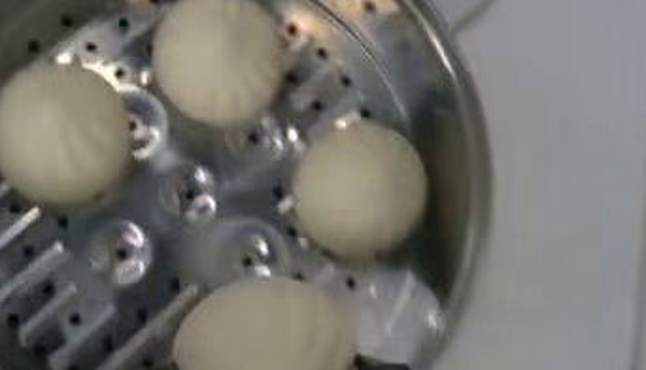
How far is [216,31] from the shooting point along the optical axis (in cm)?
33.5

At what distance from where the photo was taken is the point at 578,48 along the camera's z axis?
1.997ft

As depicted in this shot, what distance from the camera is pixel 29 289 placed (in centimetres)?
32.2

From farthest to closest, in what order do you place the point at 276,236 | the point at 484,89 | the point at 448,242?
the point at 484,89 → the point at 276,236 → the point at 448,242

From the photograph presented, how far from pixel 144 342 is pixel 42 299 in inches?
2.40

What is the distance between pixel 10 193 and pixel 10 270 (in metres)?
0.044

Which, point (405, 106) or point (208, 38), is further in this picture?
point (405, 106)

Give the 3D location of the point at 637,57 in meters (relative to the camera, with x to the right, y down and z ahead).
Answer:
(0.286, -0.116, 0.621)

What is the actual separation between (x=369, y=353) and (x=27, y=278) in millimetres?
196

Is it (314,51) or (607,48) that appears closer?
(314,51)

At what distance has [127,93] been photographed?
35.9 centimetres

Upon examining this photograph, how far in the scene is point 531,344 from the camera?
1.781ft

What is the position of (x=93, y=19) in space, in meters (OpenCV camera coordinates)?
(-0.137, -0.099, 0.365)

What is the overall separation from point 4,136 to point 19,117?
0.013 meters

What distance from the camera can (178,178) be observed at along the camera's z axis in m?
0.356

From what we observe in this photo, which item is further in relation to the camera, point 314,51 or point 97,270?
point 314,51

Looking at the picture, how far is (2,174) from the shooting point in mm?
315

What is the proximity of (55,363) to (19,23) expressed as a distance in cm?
19.6

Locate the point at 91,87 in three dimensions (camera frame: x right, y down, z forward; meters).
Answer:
(-0.122, -0.051, 0.319)

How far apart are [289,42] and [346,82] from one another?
0.043 metres

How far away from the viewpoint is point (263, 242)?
0.360 m

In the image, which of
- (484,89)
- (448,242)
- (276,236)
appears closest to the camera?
(448,242)

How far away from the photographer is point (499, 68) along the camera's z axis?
58.6 centimetres
